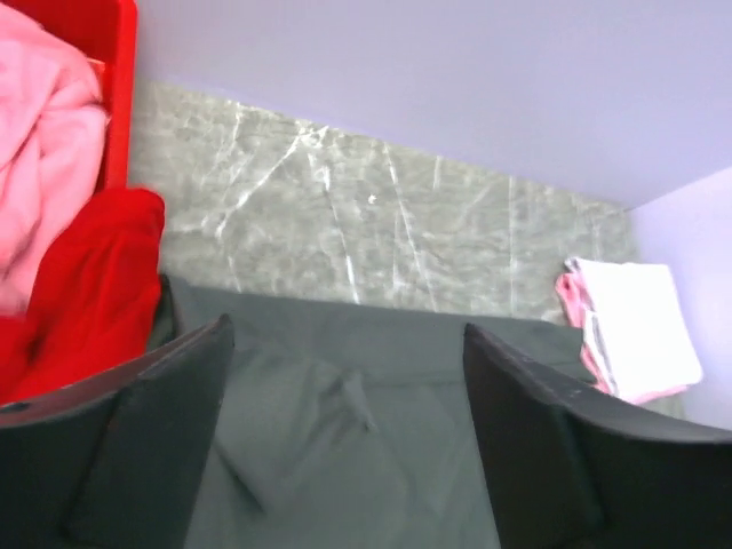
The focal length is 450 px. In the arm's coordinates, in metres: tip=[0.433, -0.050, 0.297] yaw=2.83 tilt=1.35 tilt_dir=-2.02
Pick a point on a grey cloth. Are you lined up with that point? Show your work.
Grey cloth: pixel (344, 448)
Spot straight below the gripper: (190, 418)
Error right in the image ≈ 0.146 m
Error up in the image ≈ -0.017 m
Image right, in the arm's axes = (cos(yaw), sin(yaw)) = (cos(2.83), sin(2.83)) = (-0.952, 0.307)
Image up, in the arm's axes = (-sin(yaw), cos(yaw)) = (-0.307, -0.952)
Move = error right × image right + error up × image up = 0.146 × (-0.952, 0.307) + (-0.017) × (-0.307, -0.952) = (-0.134, 0.061) m
Goal = tip + move = (0.433, -0.050) + (-0.134, 0.061) = (0.299, 0.011) m
Distance to move = √((-0.134)² + 0.061²) = 0.147 m
Lined up (within 0.02 m)? 0.147 ≥ 0.02, so no
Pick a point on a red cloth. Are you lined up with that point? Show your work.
Red cloth: pixel (85, 325)
Spot straight below the gripper: (190, 418)
Error right in the image ≈ -0.086 m
Error up in the image ≈ 0.041 m
Image right, in the arm's axes = (cos(yaw), sin(yaw)) = (cos(2.83), sin(2.83)) = (-0.952, 0.307)
Image up, in the arm's axes = (-sin(yaw), cos(yaw)) = (-0.307, -0.952)
Move = error right × image right + error up × image up = -0.086 × (-0.952, 0.307) + 0.041 × (-0.307, -0.952) = (0.069, -0.065) m
Goal = tip + move = (0.433, -0.050) + (0.069, -0.065) = (0.502, -0.115) m
Distance to move = √(0.069² + (-0.065)²) = 0.095 m
Lined up (within 0.02 m)? 0.095 ≥ 0.02, so no
